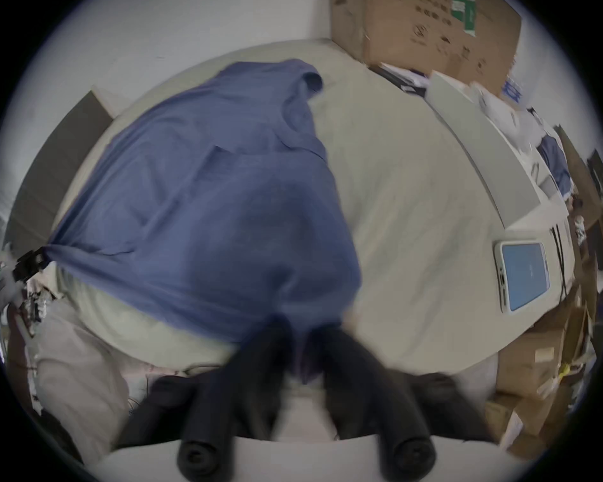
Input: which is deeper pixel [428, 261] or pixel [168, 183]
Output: pixel [168, 183]
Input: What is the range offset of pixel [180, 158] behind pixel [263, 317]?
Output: 57 millimetres
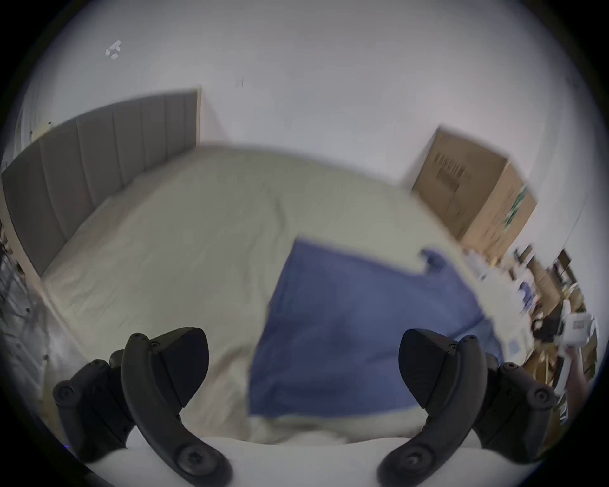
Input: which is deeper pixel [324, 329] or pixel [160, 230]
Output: pixel [160, 230]
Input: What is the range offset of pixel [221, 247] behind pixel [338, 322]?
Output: 71 millimetres
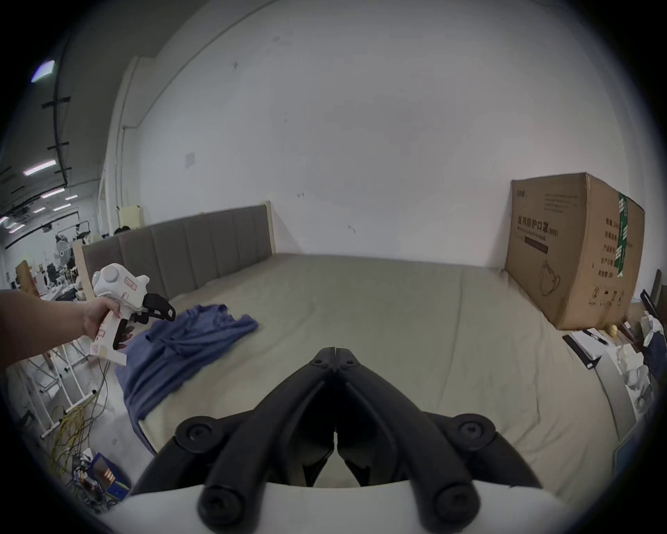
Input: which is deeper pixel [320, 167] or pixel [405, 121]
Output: pixel [320, 167]
